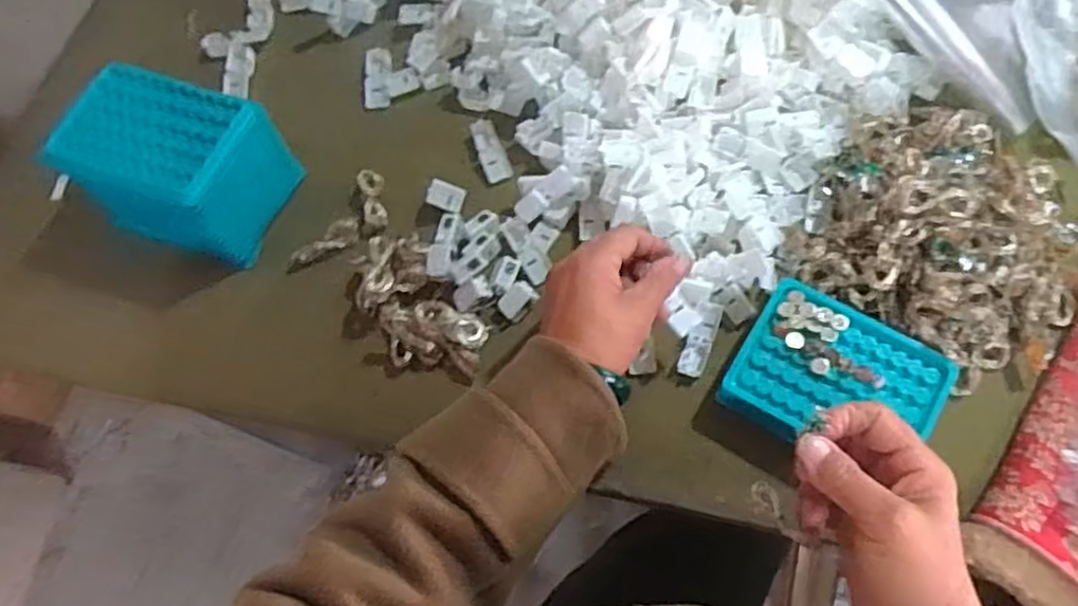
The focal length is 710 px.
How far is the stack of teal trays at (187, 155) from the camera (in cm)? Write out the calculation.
Endpoints: (57, 122), (290, 200)
Physical span ≈ 18.1 cm
Apparent span = sqrt((290 - 57)^2 + (200 - 122)^2) = 246 px
Depth = focal length * physical span / apparent span = 710 * 18.1 / 246 = 52.2 cm
